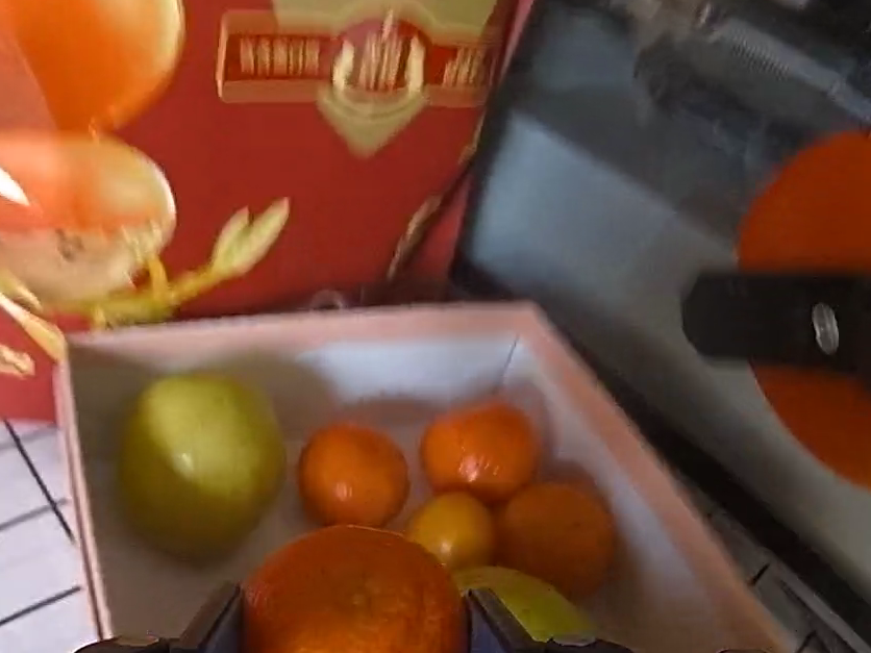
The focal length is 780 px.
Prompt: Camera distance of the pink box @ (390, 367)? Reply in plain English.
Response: It's 316 millimetres away.

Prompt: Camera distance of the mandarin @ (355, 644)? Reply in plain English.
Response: It's 123 millimetres away.

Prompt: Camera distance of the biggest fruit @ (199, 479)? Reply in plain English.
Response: It's 250 millimetres away.

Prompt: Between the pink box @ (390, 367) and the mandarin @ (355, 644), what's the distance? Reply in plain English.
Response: Approximately 202 millimetres.

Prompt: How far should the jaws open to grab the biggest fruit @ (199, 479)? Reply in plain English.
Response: Something like 56 millimetres.

